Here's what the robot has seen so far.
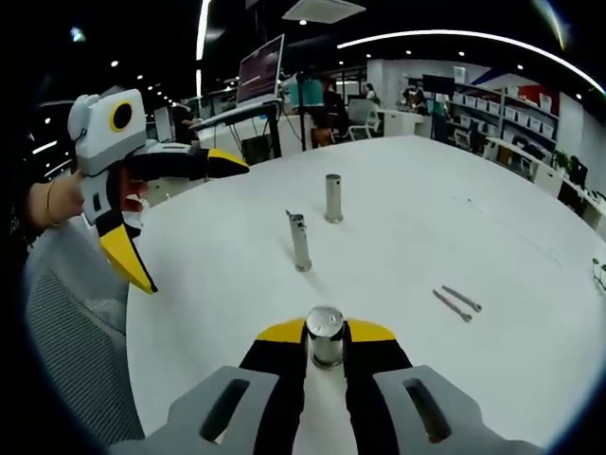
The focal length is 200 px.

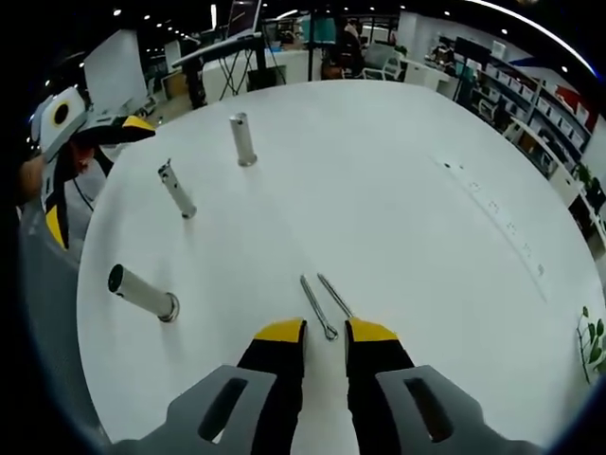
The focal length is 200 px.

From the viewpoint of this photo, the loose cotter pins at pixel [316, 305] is 5.4 inches away.
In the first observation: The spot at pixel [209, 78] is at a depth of 128.9 inches.
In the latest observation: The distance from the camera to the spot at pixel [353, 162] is 9.2 inches.
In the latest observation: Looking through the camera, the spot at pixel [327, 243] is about 6.6 inches away.
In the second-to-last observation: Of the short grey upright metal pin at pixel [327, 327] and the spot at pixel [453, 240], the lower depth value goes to the short grey upright metal pin at pixel [327, 327].
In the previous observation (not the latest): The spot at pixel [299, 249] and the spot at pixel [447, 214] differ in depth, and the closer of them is the spot at pixel [299, 249].
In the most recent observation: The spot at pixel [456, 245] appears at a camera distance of 6.6 inches.
